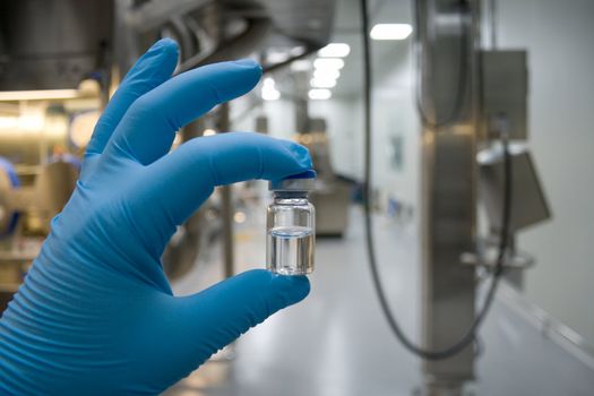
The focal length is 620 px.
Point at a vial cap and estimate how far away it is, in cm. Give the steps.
Location: (294, 182)
Edges: (268, 187), (315, 178)
Apparent size = √((315 - 268)² + (187 - 178)²) = 48 px
Physical size ≈ 1.9 cm
Distance from the camera = focal length · physical size / apparent size = 620 · 1.9 / 48 = 24.5 cm
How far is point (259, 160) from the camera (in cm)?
23.9
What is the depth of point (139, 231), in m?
0.236
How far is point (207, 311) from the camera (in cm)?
24.4
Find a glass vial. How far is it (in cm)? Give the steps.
Location: (291, 226)
Edges: (287, 274), (294, 175)
Apparent size = √((294 - 287)² + (274 - 175)²) = 99 px
Physical size ≈ 4.0 cm
Distance from the camera = focal length · physical size / apparent size = 620 · 4.0 / 99 = 25.1 cm
